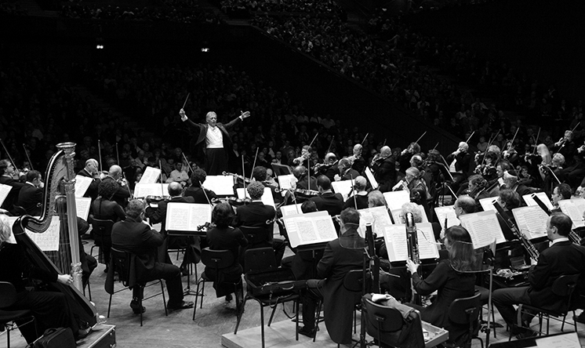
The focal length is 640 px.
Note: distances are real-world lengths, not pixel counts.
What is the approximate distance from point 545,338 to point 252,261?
141 inches

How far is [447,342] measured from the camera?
5.30m

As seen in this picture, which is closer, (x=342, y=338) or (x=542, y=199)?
(x=342, y=338)

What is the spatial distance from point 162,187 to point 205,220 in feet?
6.34

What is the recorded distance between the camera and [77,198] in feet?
25.3

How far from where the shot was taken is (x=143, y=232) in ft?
21.8

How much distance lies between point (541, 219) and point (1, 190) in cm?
656

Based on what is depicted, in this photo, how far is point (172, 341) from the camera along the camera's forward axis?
6.54 meters

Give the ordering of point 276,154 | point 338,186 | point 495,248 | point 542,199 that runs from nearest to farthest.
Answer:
point 495,248, point 542,199, point 338,186, point 276,154

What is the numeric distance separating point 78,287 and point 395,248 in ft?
9.57

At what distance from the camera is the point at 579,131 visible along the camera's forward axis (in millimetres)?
16011

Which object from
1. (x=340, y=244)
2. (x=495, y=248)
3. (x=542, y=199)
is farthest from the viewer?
(x=542, y=199)

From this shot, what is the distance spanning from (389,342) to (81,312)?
2808mm

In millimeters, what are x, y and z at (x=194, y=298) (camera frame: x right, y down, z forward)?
(-1215, 1547, 7952)

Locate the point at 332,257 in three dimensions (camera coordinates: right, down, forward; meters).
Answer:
(0.36, 0.76, 5.85)

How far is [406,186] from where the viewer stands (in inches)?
376

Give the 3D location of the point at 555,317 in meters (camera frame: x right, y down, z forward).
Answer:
(2.62, 1.42, 6.35)

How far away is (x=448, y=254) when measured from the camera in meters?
5.65

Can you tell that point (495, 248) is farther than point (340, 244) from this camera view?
Yes

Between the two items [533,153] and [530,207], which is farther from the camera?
[533,153]

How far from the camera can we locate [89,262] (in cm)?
717

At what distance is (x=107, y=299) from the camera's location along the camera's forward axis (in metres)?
7.87

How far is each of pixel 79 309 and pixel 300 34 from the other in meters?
17.9
